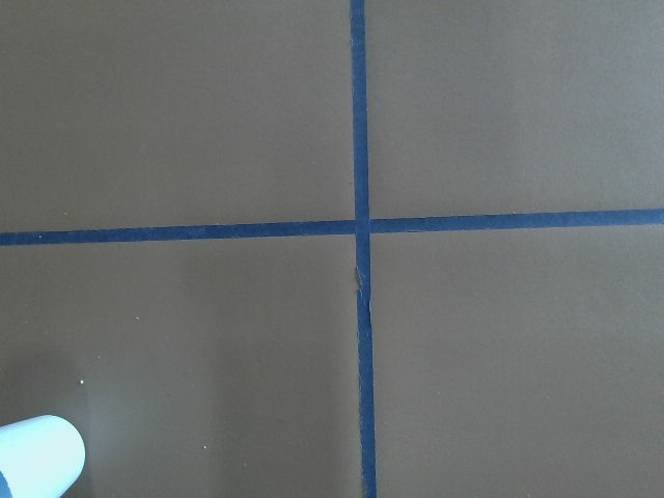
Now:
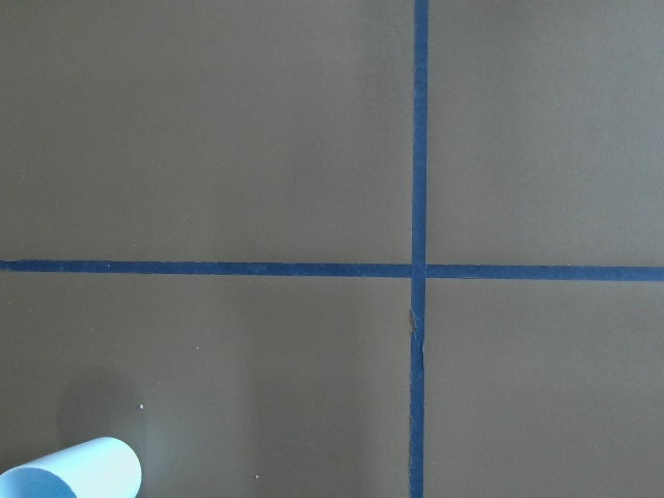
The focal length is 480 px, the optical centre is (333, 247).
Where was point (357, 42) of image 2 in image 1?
out of view
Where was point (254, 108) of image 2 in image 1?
[185, 63]
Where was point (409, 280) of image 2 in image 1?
[353, 237]
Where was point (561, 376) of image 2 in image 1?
[511, 327]
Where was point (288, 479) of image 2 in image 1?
[237, 448]
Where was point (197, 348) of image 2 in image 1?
[137, 317]
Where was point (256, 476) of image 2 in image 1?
[204, 447]
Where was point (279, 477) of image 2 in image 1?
[228, 447]
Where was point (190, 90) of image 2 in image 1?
[117, 47]
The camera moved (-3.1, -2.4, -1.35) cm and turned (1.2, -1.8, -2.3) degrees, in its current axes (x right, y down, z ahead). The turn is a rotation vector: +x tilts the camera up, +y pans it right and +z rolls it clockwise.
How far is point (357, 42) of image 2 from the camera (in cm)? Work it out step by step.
Same point in image 1: out of view, so can't triangulate
Estimated depth ≈ 36.4 cm
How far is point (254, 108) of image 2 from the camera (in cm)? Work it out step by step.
Same point in image 1: (185, 63)
Lens distortion: small
With the camera's turn undone = (185, 63) rotated by (-1.2, 1.8, 2.3) degrees = (210, 71)
Parallax in x = 210 - 254 = -44 px
Pixels from centre = 210 - 333 = -123 px
Depth = (focal length · move right - pixels from centre · move ahead) / parallax = (480 · (-3.1) - (-123) · (-1.35)) / (-44) = (-1488 - 166.05) / (-44) = -1654.05 / (-44) = 37.6 cm
